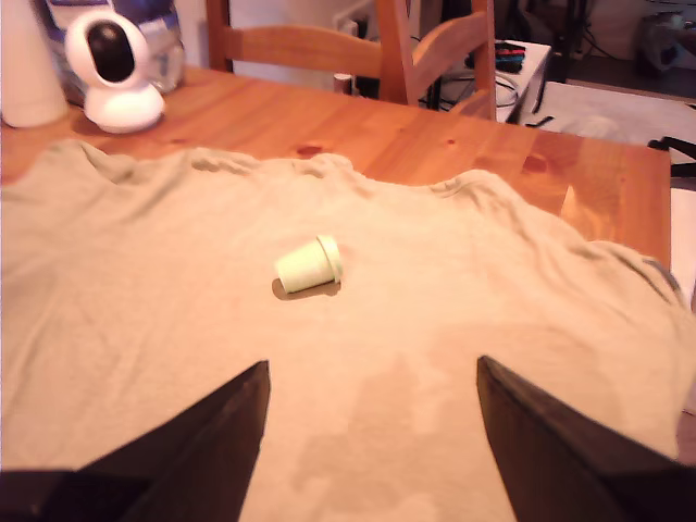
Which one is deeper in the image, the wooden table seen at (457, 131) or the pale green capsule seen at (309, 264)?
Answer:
The wooden table.
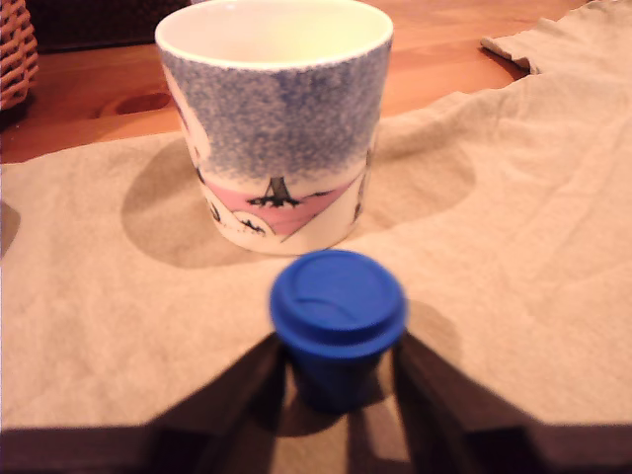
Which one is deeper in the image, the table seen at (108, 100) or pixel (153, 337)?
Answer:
The table seen at (108, 100).
